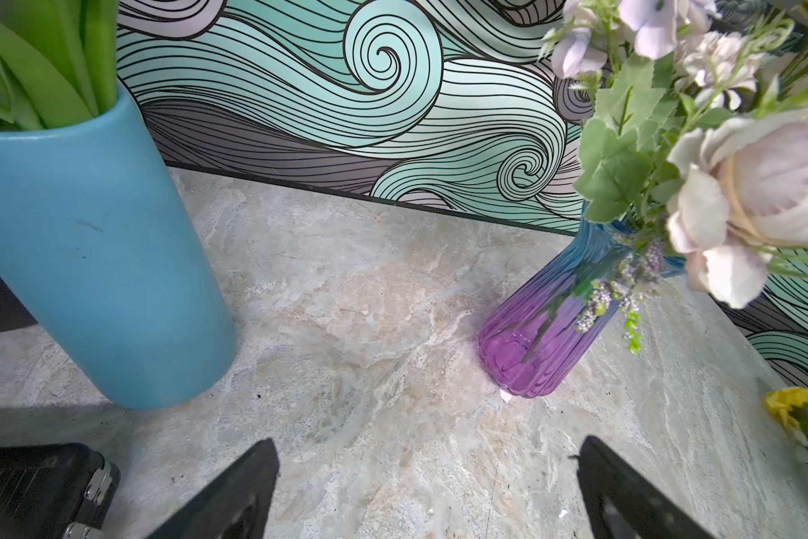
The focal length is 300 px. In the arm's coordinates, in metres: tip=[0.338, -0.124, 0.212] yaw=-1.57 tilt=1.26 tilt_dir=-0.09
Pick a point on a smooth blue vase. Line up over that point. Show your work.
Smooth blue vase: pixel (106, 268)
Where the gripper would land: (355, 535)
Offset right in the picture ≈ -0.158 m
Offset up in the picture ≈ 0.080 m
Picture right, in the arm's axes = (cos(yaw), sin(yaw)) = (cos(-1.57), sin(-1.57)) = (0.001, -1.000)
Picture up, in the arm's axes = (-sin(yaw), cos(yaw)) = (1.000, 0.001)
Move = offset right · picture right + offset up · picture up = -0.158 · (0.001, -1.000) + 0.080 · (1.000, 0.001) = (0.080, 0.158) m
Goal = tip + move = (0.338, -0.124) + (0.080, 0.158) = (0.418, 0.034) m
Length of the move = √(0.080² + 0.158²) = 0.177 m
Lined up to begin with (within 0.02 m)? 0.177 ≥ 0.02, so no
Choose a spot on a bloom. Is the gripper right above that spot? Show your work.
Bloom: pixel (773, 174)
Where the gripper would land: (355, 535)
Offset right in the picture ≈ 0.097 m
Offset up in the picture ≈ 0.063 m
Picture right, in the arm's axes = (cos(yaw), sin(yaw)) = (cos(-1.57), sin(-1.57)) = (0.001, -1.000)
Picture up, in the arm's axes = (-sin(yaw), cos(yaw)) = (1.000, 0.001)
Move = offset right · picture right + offset up · picture up = 0.097 · (0.001, -1.000) + 0.063 · (1.000, 0.001) = (0.063, -0.097) m
Goal = tip + move = (0.338, -0.124) + (0.063, -0.097) = (0.401, -0.221) m
Length of the move = √(0.063² + (-0.097)²) = 0.116 m
Lined up (within 0.02 m)? 0.116 ≥ 0.02, so no
